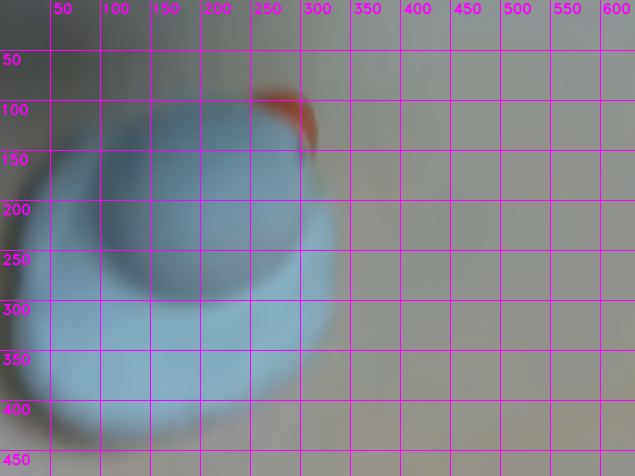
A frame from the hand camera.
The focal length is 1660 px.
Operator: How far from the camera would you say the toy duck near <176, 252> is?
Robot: Somewhere near 22.4 centimetres.
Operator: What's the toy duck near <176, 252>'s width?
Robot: Somewhere near 4.6 centimetres.
